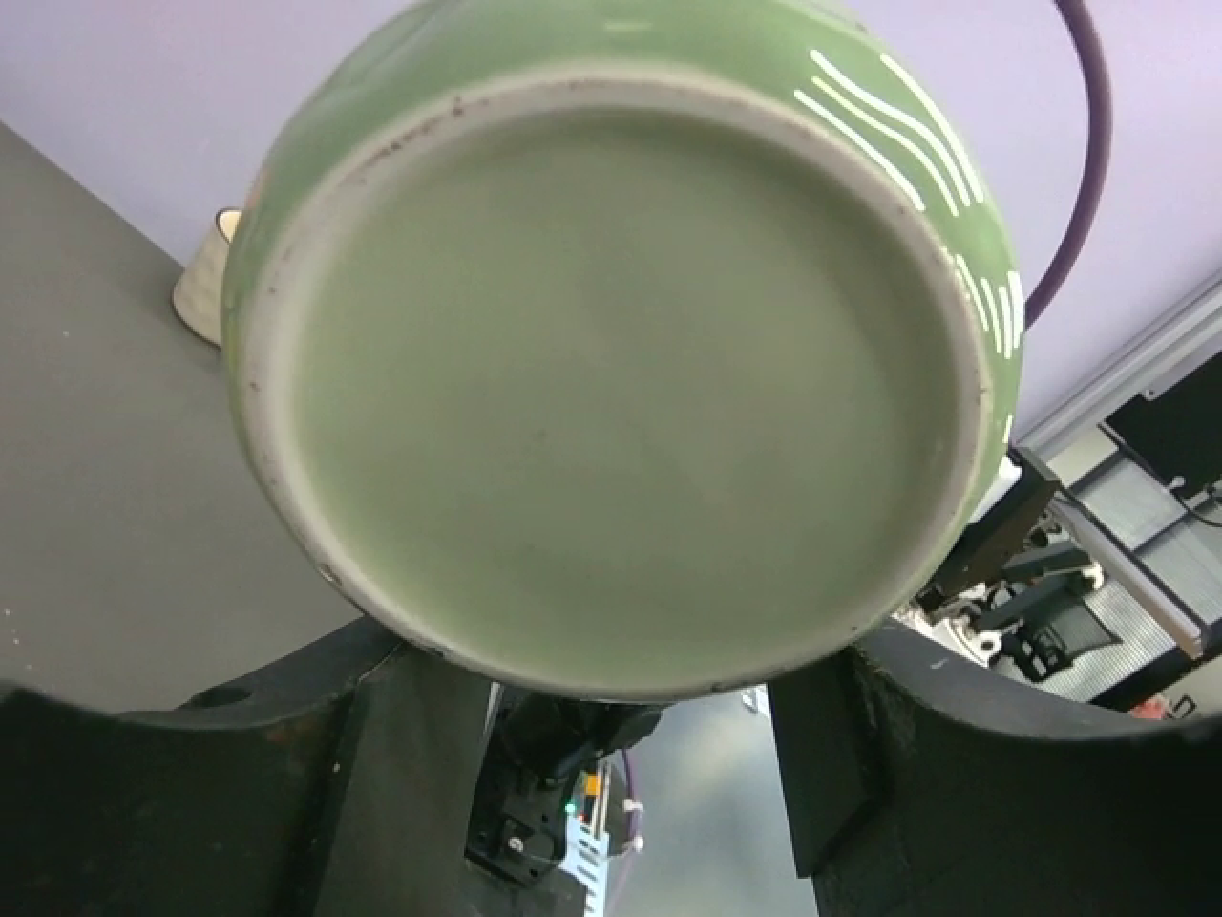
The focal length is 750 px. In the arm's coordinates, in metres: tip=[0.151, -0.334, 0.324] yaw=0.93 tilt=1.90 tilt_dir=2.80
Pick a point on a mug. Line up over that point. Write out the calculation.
Mug: pixel (625, 297)
Going straight down, the gripper lands: below the picture
Gap right in the picture: about -0.041 m
Gap up in the picture: about -0.057 m (as if seen from straight overhead; perspective puts the point's pixel above the landing spot)
Picture right, in the arm's axes = (cos(yaw), sin(yaw)) = (cos(0.93), sin(0.93)) = (0.598, 0.802)
Picture up, in the arm's axes = (-sin(yaw), cos(yaw)) = (-0.802, 0.598)
Move = gap right * picture right + gap up * picture up = -0.041 * (0.598, 0.802) + (-0.057) * (-0.802, 0.598) = (0.021, -0.067) m
Goal = tip + move = (0.151, -0.334) + (0.021, -0.067) = (0.172, -0.401) m
Length of the move = sqrt(0.021^2 + (-0.067)^2) = 0.070 m
Lined up before moving (within 0.02 m)? 0.070 >= 0.02, so no
